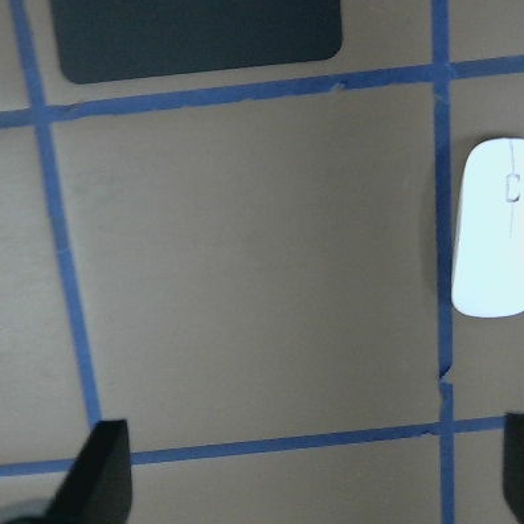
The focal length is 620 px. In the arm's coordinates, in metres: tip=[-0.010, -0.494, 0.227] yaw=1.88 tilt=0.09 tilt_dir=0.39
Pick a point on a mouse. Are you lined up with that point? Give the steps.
Mouse: at (507, 222)
Where the gripper would land: (284, 227)
Error right in the picture: about 0.133 m
Error up in the picture: about 0.004 m
Picture right, in the arm's axes = (cos(yaw), sin(yaw)) = (cos(1.88), sin(1.88)) = (-0.304, 0.953)
Picture up, in the arm's axes = (-sin(yaw), cos(yaw)) = (-0.953, -0.304)
Move = error right * picture right + error up * picture up = 0.133 * (-0.304, 0.953) + 0.004 * (-0.953, -0.304) = (-0.044, 0.126) m
Target = tip + move = (-0.010, -0.494) + (-0.044, 0.126) = (-0.054, -0.368) m
Length of the move = sqrt((-0.044)^2 + 0.126^2) = 0.133 m
Lined up (within 0.02 m)? 0.133 >= 0.02, so no
